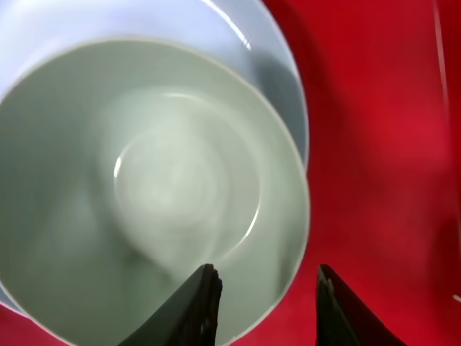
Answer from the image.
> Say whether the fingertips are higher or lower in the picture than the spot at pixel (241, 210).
lower
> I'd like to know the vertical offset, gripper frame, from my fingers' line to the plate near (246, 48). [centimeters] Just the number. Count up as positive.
6
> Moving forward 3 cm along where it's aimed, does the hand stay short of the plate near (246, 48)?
yes
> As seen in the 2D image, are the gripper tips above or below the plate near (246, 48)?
below
